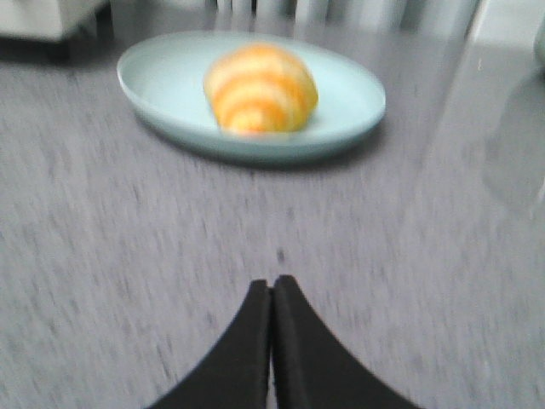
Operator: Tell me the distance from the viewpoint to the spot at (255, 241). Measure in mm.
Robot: 216
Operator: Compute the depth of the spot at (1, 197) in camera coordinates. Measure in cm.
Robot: 22.0
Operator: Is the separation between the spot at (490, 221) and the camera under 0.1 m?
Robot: No.
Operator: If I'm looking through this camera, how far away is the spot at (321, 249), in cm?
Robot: 21.7
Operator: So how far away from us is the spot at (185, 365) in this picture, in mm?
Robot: 156
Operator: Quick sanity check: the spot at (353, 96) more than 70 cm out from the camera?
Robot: No.
